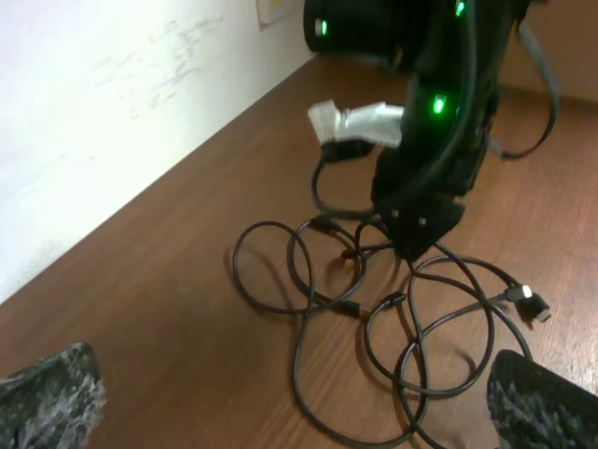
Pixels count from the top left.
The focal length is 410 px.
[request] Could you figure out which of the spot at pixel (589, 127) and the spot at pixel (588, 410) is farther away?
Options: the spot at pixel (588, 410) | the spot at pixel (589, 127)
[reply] the spot at pixel (589, 127)
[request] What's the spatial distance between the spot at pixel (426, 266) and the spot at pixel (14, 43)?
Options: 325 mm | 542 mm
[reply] 542 mm
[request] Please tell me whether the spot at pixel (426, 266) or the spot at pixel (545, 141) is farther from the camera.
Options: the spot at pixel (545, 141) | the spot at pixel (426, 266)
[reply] the spot at pixel (545, 141)
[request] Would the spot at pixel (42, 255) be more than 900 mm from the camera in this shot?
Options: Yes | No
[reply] No
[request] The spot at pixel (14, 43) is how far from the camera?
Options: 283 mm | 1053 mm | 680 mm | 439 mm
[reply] 439 mm
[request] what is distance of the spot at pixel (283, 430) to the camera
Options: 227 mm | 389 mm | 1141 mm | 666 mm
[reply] 389 mm
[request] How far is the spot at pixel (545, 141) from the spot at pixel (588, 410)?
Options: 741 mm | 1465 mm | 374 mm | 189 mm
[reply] 741 mm
